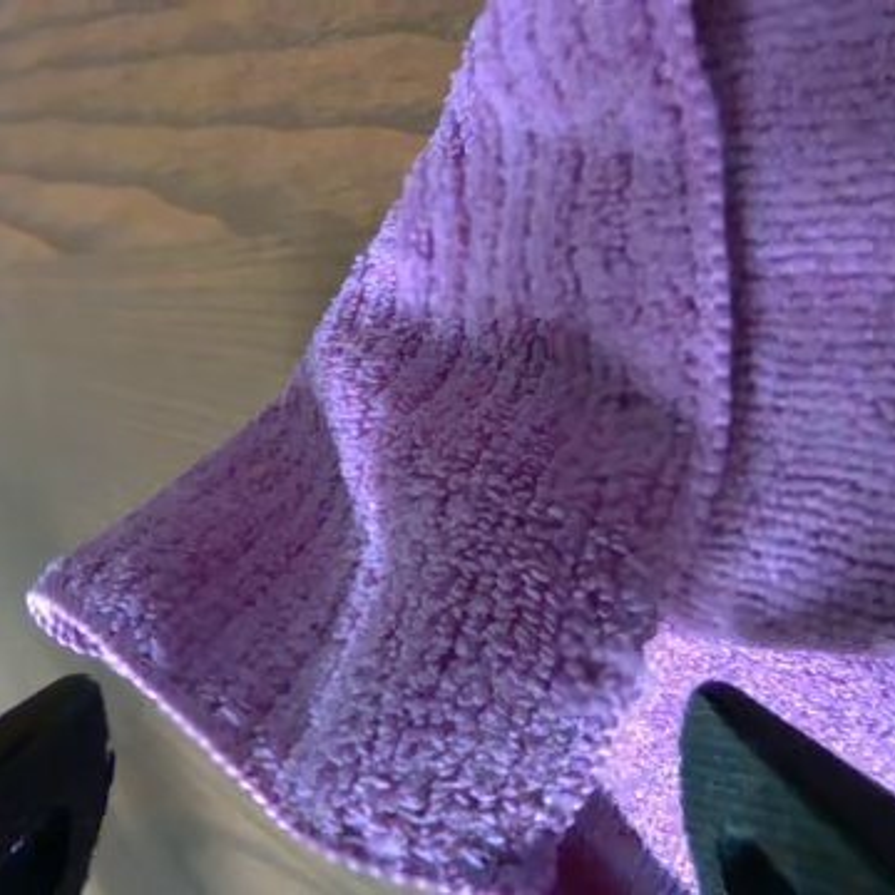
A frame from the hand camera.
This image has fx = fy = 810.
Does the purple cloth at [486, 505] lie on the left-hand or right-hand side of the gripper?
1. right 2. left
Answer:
1
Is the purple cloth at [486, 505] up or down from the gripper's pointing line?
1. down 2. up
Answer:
2
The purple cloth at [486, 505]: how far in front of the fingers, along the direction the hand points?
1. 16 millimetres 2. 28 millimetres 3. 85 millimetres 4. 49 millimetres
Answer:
1
